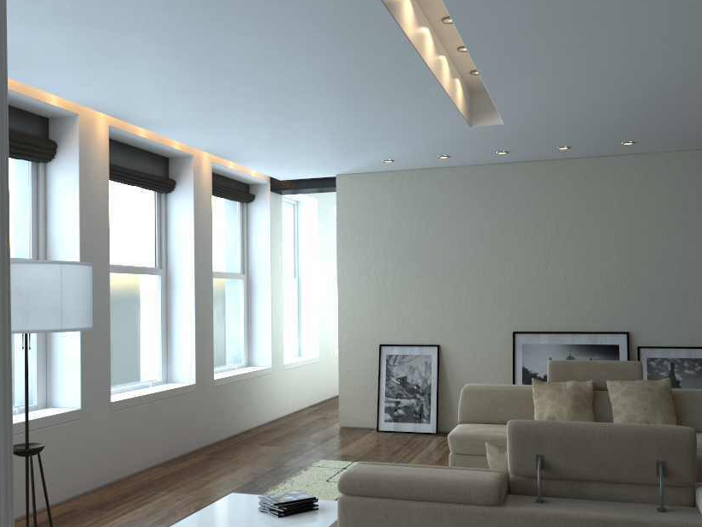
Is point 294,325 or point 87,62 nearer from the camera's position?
point 87,62

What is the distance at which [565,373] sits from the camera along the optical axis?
6.76 m

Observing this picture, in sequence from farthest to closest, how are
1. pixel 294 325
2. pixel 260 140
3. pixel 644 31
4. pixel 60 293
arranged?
pixel 294 325 → pixel 260 140 → pixel 644 31 → pixel 60 293

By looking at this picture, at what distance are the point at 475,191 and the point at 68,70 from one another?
4.91 m

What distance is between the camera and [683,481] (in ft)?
10.8

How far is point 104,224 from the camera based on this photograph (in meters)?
6.25

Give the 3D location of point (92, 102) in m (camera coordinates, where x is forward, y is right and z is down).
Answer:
(5.63, -1.92, -1.20)

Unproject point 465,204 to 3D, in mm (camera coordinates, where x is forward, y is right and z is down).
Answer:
(8591, 1280, -660)

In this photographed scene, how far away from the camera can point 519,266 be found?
27.5 ft

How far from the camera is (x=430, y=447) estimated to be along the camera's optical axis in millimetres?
7665

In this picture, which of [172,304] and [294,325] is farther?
[294,325]

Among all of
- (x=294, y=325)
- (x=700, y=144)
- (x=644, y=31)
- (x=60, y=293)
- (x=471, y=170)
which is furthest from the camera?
(x=294, y=325)

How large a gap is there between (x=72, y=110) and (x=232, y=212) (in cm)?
360

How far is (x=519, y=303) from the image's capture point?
8.37 m

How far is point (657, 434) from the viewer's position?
10.8 ft

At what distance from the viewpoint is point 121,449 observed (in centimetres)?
637

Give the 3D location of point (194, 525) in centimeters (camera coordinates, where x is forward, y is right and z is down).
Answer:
(440, -92, 155)

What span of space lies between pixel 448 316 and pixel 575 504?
17.2ft

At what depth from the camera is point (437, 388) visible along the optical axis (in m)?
8.49

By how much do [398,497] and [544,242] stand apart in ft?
17.7

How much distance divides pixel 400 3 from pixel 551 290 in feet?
15.7

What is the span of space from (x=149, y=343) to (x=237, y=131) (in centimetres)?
232

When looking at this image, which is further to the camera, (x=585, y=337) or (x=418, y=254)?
(x=418, y=254)
